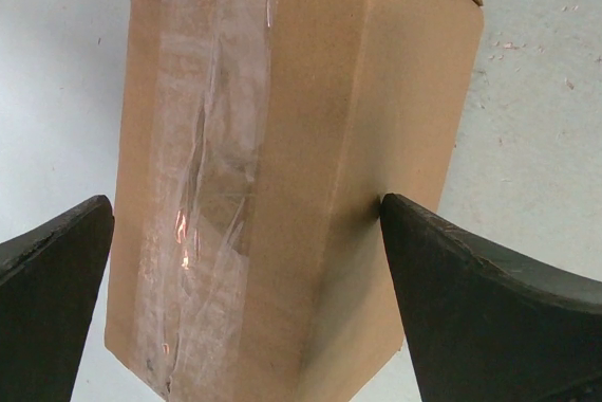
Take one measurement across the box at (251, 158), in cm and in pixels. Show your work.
True span ≈ 14.3 cm
Edges: (120, 150), (446, 172)
Apparent span = √((446 − 120)² + (172 − 150)²) = 327 px
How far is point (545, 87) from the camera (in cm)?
19.7
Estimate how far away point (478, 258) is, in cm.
9.1
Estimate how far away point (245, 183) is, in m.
0.136
